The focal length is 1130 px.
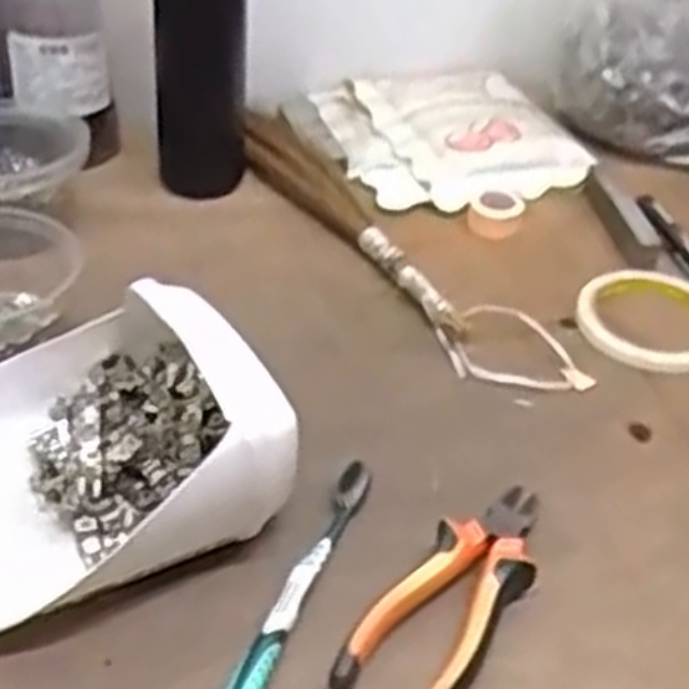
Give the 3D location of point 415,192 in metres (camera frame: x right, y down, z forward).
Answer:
(0.052, -0.111, 0.832)

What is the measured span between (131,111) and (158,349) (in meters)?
0.258

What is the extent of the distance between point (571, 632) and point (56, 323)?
1.051 feet

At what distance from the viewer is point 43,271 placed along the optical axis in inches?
30.13

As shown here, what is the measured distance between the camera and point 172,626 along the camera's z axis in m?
0.530

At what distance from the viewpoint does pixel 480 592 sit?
536 millimetres

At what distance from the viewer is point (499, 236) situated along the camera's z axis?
0.813 m

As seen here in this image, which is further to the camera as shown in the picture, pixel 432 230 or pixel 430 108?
pixel 430 108

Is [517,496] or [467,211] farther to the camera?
[467,211]

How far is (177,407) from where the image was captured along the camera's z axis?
23.01 inches

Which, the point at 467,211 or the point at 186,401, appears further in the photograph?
the point at 467,211

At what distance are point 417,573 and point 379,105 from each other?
0.465m

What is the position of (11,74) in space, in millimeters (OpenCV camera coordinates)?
(-234, -190, 790)

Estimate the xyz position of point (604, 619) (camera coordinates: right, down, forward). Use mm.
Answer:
(128, 135, 562)

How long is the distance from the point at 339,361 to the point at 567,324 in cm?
15.8

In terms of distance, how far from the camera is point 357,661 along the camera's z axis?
510 millimetres

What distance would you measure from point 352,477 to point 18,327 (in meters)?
0.208

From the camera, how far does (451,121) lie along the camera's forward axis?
34.80 inches

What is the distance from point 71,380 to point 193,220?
8.76 inches

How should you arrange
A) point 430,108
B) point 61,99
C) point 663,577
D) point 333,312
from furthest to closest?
point 430,108, point 61,99, point 333,312, point 663,577

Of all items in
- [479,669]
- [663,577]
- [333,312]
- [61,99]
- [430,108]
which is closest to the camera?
[479,669]

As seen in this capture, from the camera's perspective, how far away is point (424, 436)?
0.647 meters

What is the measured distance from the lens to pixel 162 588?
0.545 m
